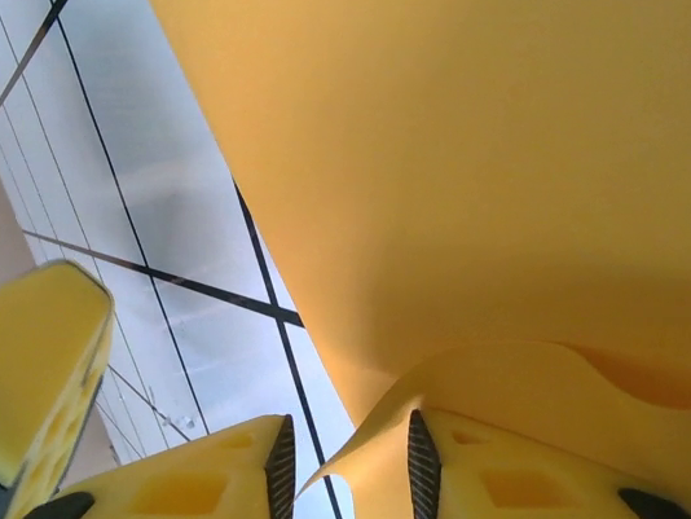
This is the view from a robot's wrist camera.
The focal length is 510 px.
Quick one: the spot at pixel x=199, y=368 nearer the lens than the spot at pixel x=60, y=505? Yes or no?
no
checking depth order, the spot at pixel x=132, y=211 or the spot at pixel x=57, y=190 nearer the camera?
the spot at pixel x=132, y=211
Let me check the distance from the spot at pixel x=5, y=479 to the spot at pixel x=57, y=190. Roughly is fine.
248 millimetres
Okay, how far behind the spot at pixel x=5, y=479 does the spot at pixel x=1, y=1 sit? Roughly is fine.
144 millimetres
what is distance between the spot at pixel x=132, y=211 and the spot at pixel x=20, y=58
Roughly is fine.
127 millimetres
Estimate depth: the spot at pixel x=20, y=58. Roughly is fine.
249 millimetres
